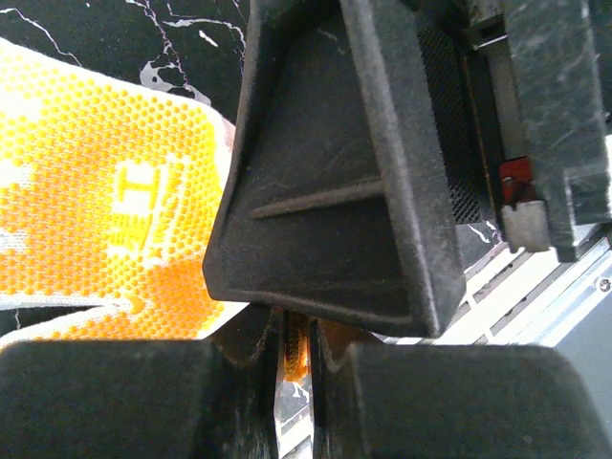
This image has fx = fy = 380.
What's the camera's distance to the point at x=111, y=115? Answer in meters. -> About 0.165 meters from the camera.
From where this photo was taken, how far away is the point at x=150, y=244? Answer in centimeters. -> Close to 17.1 centimeters.
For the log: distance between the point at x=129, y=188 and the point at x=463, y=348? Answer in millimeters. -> ~167 millimeters
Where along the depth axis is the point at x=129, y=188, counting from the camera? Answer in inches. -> I'd estimate 6.7 inches.
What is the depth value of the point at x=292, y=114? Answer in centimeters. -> Depth: 8.1 centimeters.
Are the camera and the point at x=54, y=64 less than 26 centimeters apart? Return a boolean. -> True
